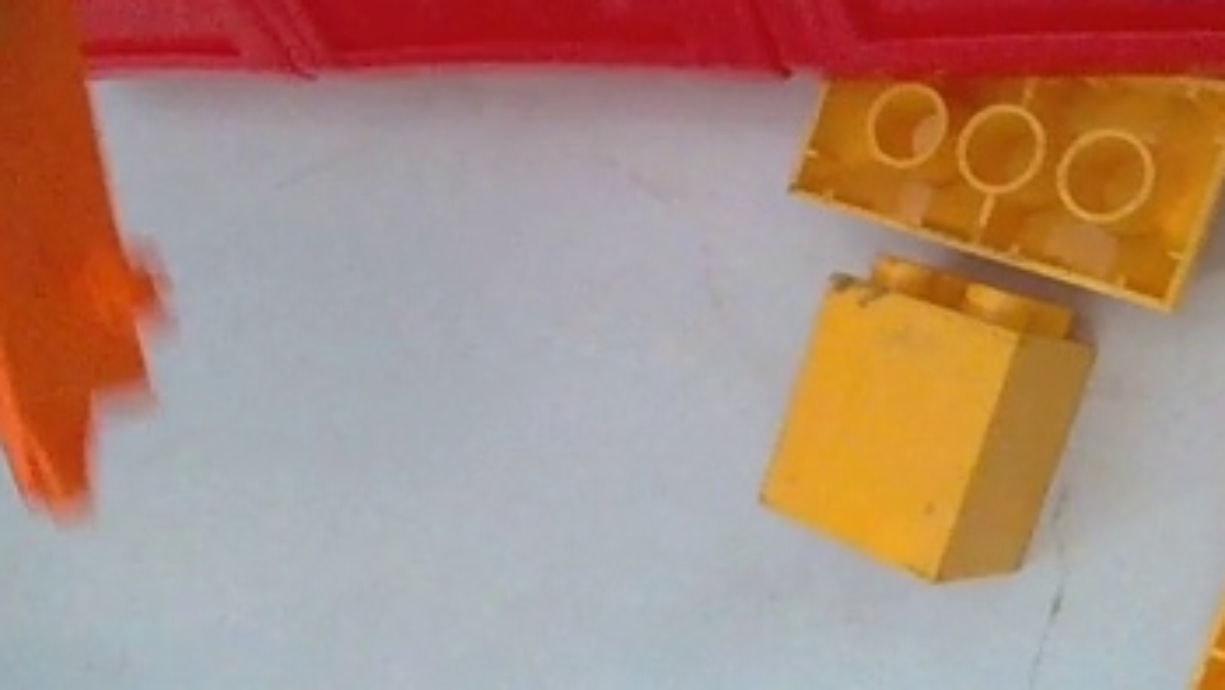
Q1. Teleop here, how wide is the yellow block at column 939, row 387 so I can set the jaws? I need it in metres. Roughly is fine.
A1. approx. 0.04 m

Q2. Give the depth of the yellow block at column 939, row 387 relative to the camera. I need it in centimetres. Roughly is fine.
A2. approx. 20 cm

